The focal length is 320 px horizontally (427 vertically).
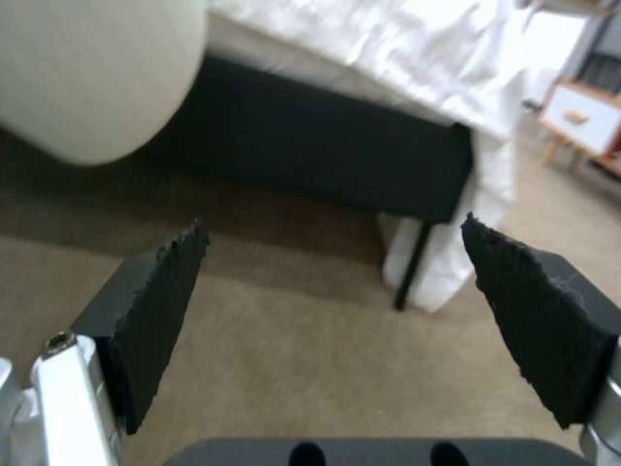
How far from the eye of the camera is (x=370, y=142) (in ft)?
1.804

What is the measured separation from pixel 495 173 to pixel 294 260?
444 mm

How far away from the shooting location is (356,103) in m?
0.525

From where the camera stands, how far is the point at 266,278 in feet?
2.298

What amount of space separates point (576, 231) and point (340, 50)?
1.394m

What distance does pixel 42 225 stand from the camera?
65.8 centimetres

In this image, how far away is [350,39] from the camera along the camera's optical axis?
18.28 inches

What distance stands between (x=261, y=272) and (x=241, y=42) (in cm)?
36.8

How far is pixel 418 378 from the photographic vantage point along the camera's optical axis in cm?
61.0

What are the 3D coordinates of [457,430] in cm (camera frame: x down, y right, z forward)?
(26.3, 26.2, 55.2)

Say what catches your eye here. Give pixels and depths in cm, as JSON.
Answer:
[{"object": "leg", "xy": [414, 265], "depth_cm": 68.0}]

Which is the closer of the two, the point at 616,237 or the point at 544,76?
the point at 616,237

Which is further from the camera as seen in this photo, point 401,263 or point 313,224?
point 313,224

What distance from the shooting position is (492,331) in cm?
75.3

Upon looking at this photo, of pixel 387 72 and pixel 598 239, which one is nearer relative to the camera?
pixel 387 72

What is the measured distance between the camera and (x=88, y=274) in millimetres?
603

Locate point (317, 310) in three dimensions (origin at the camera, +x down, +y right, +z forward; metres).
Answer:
(0.125, 0.016, 0.671)

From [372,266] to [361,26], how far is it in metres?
0.474
